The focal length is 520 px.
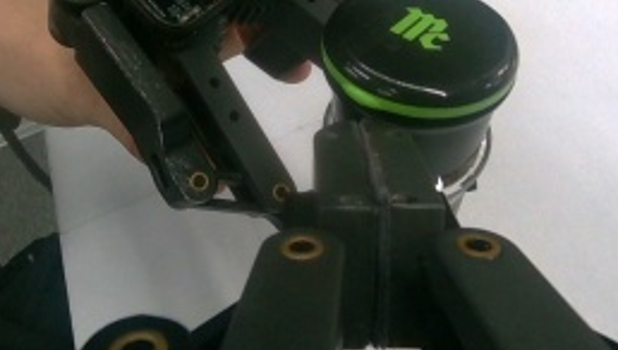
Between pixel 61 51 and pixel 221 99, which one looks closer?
pixel 221 99

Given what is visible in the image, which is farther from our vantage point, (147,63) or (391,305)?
(147,63)

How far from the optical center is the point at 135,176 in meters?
0.32

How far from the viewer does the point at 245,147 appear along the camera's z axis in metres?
0.13

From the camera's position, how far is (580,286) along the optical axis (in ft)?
0.83

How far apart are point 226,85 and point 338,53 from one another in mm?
30

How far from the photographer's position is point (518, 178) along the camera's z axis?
0.29 meters

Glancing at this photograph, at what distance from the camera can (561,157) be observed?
29.1 cm

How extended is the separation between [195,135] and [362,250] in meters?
0.07

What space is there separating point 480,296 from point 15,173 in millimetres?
1316

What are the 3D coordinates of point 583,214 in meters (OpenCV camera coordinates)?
(0.143, 0.020, 0.272)

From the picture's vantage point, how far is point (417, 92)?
0.400 feet

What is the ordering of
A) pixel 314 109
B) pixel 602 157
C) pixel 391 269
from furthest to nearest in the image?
pixel 314 109 > pixel 602 157 > pixel 391 269

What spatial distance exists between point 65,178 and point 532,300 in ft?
1.06

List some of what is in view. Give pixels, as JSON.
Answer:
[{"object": "black cap", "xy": [420, 51]}]

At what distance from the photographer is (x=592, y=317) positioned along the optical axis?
0.807 feet

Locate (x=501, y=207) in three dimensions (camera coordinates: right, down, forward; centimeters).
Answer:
(10.3, 1.7, 28.0)

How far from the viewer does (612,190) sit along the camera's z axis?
10.87 inches
